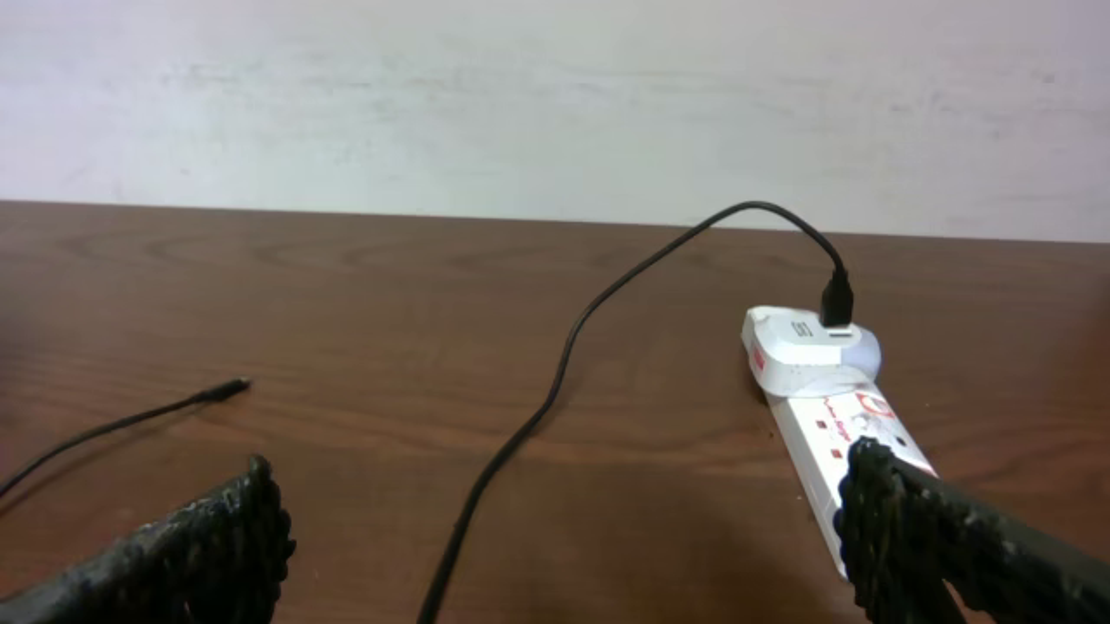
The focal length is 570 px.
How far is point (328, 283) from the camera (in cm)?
50.0
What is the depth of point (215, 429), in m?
0.343
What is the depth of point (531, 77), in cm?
54.9
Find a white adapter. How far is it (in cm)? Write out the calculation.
Pixel: (816, 363)
Edge pixels: (788, 446), (886, 403)
Size in pixels = √((886 − 788)² + (446 − 403)²) = 107 px
Actual size ≈ 6.5 cm
Depth = focal length × actual size ÷ size in pixels = 570 × 6.5 ÷ 107 = 34.6 cm
